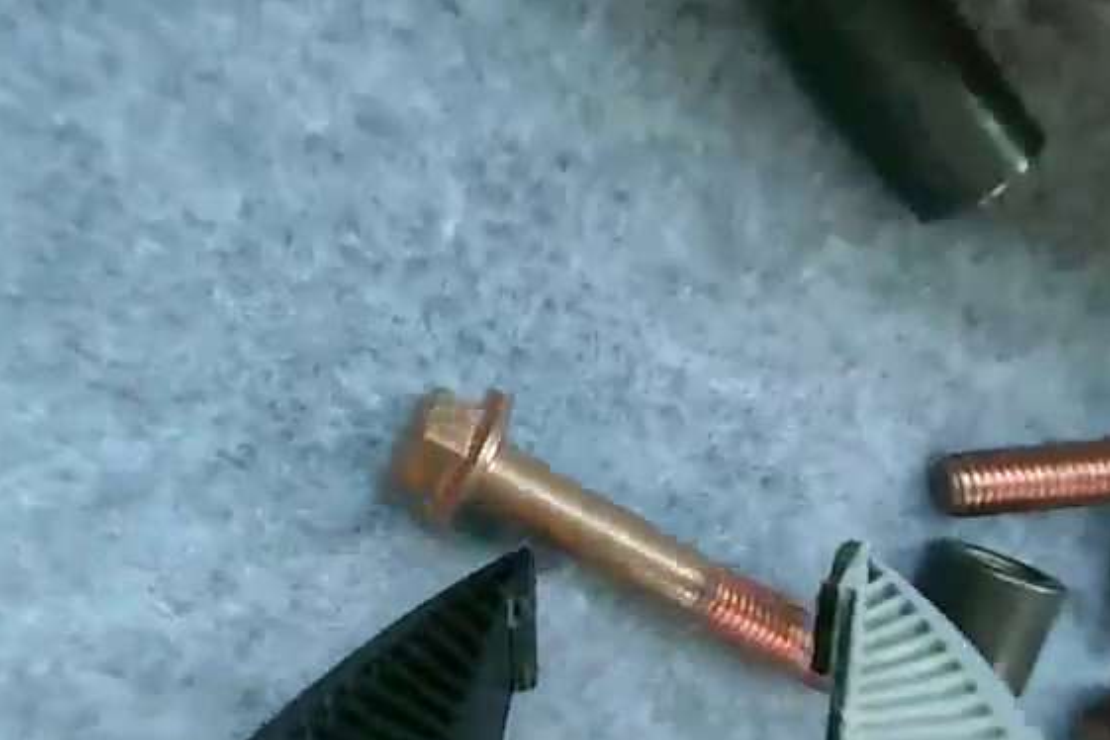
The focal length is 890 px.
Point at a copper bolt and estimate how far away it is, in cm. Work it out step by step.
Position in the image: (582, 531)
Edge pixels: (409, 430), (795, 599)
Span in the image = sqrt((795 - 409)^2 + (599 - 430)^2) = 421 px
Actual span ≈ 6.2 cm
Depth = focal length * actual span / span in the image = 890 * 6.2 / 421 = 13.1 cm
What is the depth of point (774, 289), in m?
0.123
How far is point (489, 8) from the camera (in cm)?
11.1
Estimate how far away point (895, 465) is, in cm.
13.1
